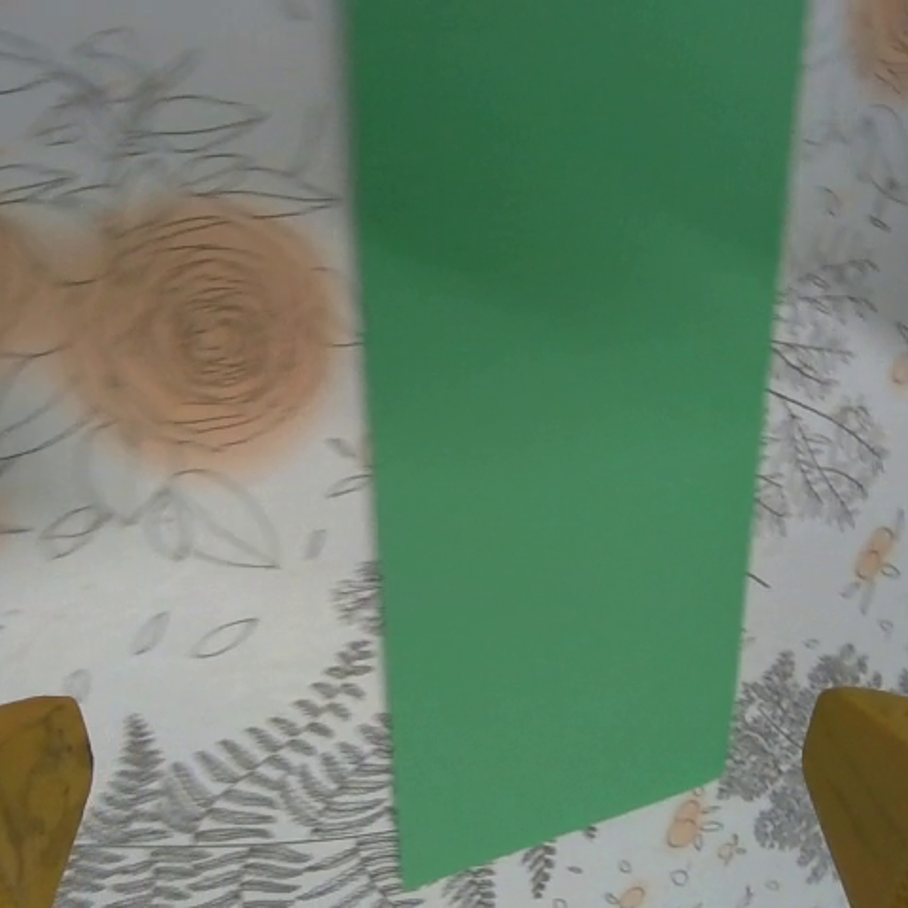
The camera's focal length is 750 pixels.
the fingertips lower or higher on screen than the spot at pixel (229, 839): higher
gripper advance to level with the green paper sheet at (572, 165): 0.084m
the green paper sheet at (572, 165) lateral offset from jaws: right by 0.024m
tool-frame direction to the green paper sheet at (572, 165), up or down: up
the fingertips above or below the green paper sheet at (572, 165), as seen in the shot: below
